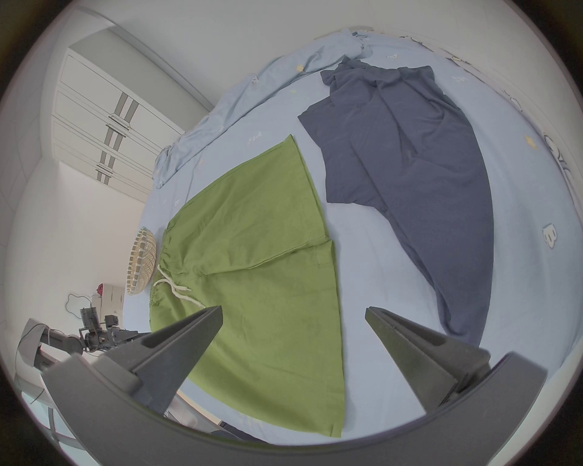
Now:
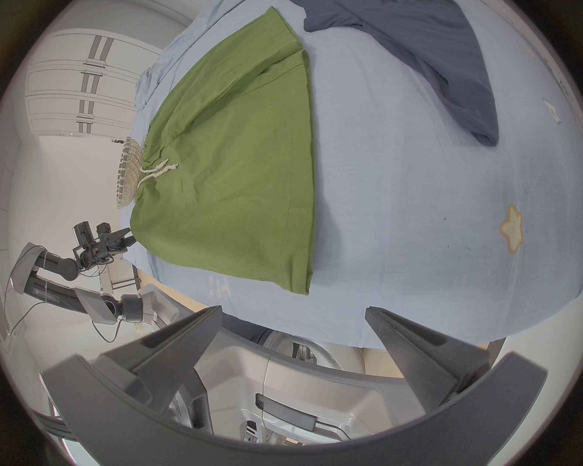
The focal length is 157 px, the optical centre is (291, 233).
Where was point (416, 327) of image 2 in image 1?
on the gripper
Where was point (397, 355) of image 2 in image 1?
on the gripper
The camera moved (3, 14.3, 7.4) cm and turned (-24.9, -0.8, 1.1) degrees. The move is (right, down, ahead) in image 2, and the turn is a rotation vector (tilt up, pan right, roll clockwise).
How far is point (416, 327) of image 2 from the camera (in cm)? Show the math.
Same point in image 1: it moves with the camera, so can't triangulate
Depth ≈ 5.3 cm
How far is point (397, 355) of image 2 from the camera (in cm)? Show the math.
Same point in image 1: it moves with the camera, so can't triangulate
Depth ≈ 5.3 cm
